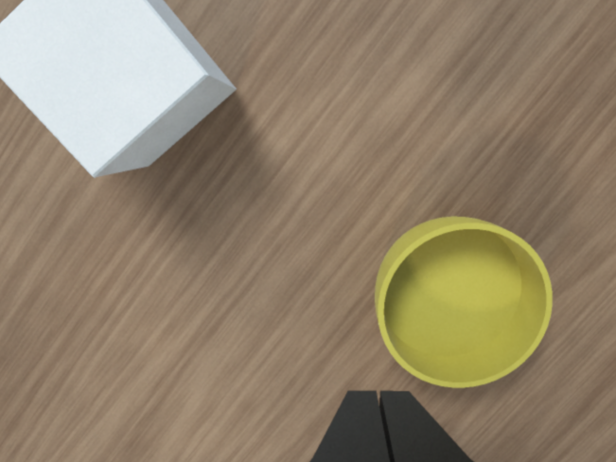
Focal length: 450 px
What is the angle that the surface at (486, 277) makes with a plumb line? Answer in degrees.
Approximately 90°.
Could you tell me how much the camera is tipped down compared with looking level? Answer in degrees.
Approximately 77°.
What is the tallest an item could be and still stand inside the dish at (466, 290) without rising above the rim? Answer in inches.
Approximately 0.6 in.
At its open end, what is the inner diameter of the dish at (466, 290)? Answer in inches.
Approximately 2.0 in.
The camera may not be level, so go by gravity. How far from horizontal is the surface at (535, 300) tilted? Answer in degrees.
Approximately 88°.
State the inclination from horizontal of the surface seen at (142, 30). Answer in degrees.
Approximately 0°.
